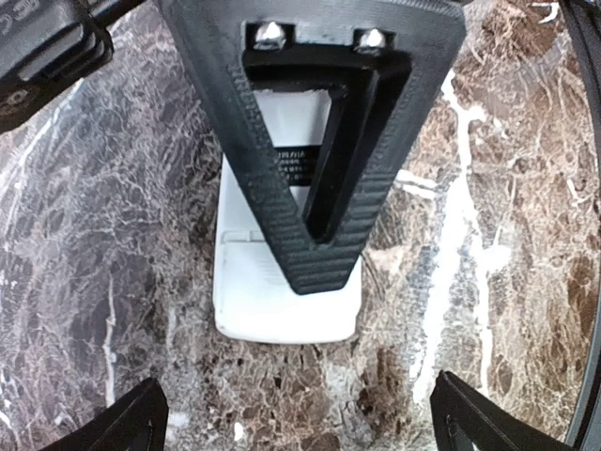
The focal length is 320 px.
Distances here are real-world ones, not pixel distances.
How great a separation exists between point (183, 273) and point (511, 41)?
0.238 metres

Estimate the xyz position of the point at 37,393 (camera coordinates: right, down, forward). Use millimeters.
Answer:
(-141, 92, 122)

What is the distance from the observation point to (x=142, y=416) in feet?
0.248

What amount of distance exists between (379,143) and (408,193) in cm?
6.8

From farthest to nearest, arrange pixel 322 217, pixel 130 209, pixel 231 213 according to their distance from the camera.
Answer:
pixel 130 209
pixel 231 213
pixel 322 217

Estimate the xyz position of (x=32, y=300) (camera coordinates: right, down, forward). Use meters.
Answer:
(-0.144, 0.040, 0.134)

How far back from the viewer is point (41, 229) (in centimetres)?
14.4

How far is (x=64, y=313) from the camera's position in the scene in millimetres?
132

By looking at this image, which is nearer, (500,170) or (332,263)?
(332,263)

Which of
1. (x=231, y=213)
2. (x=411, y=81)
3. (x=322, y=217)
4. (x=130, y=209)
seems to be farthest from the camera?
(x=130, y=209)

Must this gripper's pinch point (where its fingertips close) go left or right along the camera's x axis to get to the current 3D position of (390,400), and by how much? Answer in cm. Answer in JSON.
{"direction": "right", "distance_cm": 3.7}

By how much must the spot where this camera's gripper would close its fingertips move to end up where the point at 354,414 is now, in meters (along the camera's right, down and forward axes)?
(0.023, 0.022, 0.022)

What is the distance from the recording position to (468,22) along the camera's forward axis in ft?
0.518

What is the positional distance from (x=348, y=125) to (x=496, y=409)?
0.091m

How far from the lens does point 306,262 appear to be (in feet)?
0.275

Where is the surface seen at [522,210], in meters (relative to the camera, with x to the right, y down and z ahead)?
(0.111, -0.008, 0.128)

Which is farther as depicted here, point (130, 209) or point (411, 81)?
point (130, 209)

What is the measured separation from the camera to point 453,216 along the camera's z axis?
131 millimetres

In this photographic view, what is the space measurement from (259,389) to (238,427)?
2.1 cm

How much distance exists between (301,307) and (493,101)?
14.7 centimetres

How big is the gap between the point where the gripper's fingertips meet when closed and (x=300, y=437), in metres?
0.039

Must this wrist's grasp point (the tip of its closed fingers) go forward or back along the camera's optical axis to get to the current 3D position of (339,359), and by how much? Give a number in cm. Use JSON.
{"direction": "forward", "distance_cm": 2.8}

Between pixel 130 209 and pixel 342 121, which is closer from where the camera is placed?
pixel 342 121

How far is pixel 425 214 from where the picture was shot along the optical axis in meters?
0.132

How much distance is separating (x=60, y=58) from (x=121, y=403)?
97 millimetres

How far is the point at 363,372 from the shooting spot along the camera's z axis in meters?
0.118

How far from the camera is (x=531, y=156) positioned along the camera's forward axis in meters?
0.134
